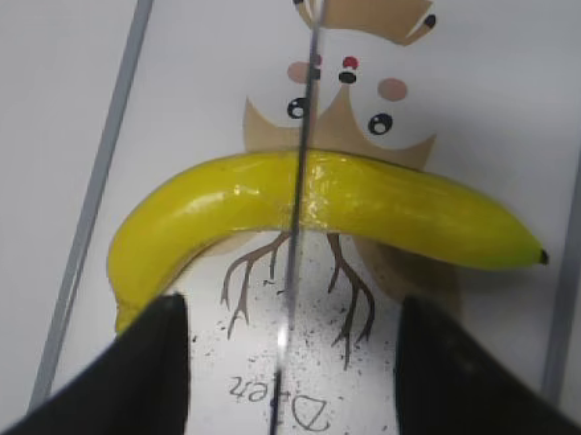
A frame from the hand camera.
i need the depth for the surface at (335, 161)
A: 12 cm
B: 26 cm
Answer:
B
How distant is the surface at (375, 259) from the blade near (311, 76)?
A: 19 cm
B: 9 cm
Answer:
B
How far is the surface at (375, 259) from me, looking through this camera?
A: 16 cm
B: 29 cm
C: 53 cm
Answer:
B
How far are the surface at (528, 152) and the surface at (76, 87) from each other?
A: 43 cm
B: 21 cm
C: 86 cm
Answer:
B
